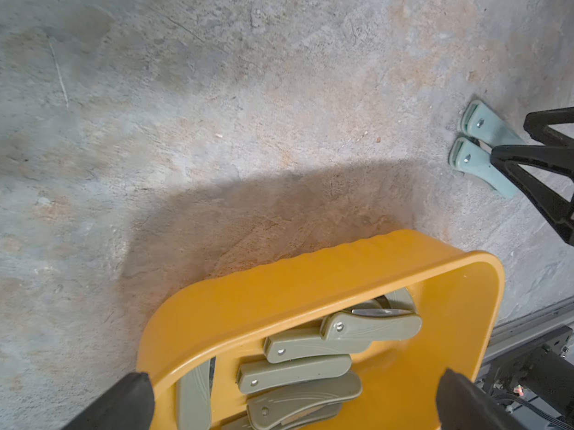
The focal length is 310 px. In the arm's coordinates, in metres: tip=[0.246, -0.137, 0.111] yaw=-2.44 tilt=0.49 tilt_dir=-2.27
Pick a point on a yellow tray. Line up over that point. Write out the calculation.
Yellow tray: at (217, 318)
Where the gripper would land: (215, 240)
Error right in the image ≈ -0.012 m
Error up in the image ≈ -0.012 m
Image right, in the arm's axes = (cos(yaw), sin(yaw)) = (cos(-2.44), sin(-2.44)) = (-0.764, -0.645)
Image up, in the arm's axes = (-sin(yaw), cos(yaw)) = (0.645, -0.764)
Move = error right * image right + error up * image up = -0.012 * (-0.764, -0.645) + (-0.012) * (0.645, -0.764) = (0.001, 0.017) m
New position = tip + move = (0.246, -0.137) + (0.001, 0.017) = (0.247, -0.120) m
Distance to move = sqrt(0.001^2 + 0.017^2) = 0.017 m
Lined up already (within 0.02 m)? 0.017 < 0.02, so yes
